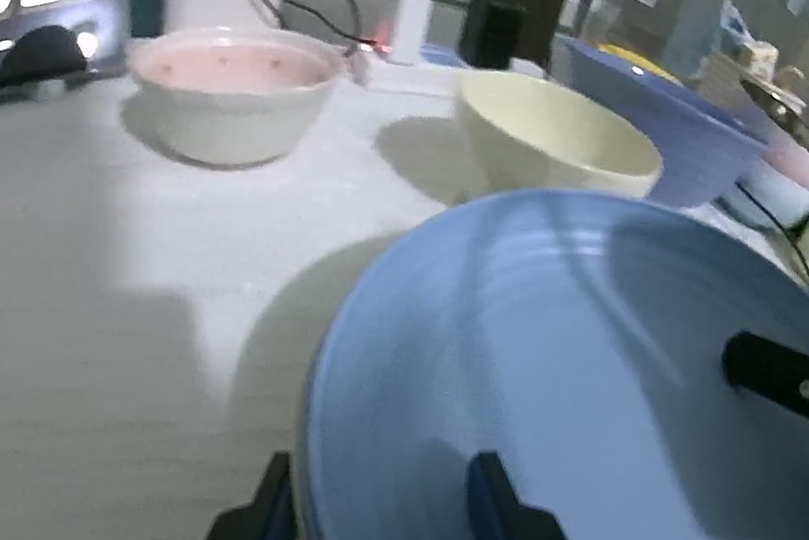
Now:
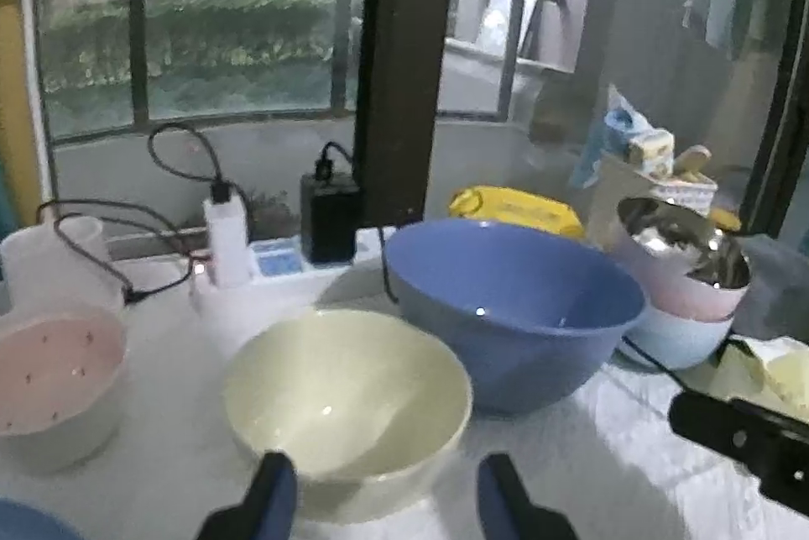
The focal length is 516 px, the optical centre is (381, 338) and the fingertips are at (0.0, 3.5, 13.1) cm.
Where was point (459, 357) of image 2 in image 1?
[640, 131]
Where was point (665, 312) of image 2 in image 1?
[772, 167]
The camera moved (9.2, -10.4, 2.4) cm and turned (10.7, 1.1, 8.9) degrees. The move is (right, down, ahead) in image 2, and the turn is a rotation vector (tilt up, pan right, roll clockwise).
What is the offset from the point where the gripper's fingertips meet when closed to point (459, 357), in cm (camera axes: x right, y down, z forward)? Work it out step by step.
Same point in image 1: (640, 131)
Lens distortion: too large to triangulate
Depth by eye ~ 26.9 cm
Right of the camera = (x - centre x) * depth / focal length = (459 - 381) * 26.9 / 516 = 4.1 cm
Down from the camera = (y - centre y) * depth / focal length = (357 - 338) * 26.9 / 516 = 1.0 cm
Offset = (right, down, depth) - fingertips = (4.1, 1.0, 26.9) - (0.0, 3.5, 13.1) = (4.1, -2.5, 13.8) cm
Would the fingertips close on that exact spot? no
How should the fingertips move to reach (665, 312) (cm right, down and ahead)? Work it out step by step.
Same point in image 1: (772, 167)
Lens distortion: too large to triangulate
Depth by eye ~ 30.7 cm
Right of the camera ~ 18.9 cm
Down from the camera ~ -1.7 cm
Offset = (right, down, depth) - fingertips = (18.9, -1.7, 30.7) - (0.0, 3.5, 13.1) = (18.9, -5.2, 17.6) cm
Would the fingertips close on that exact spot? no
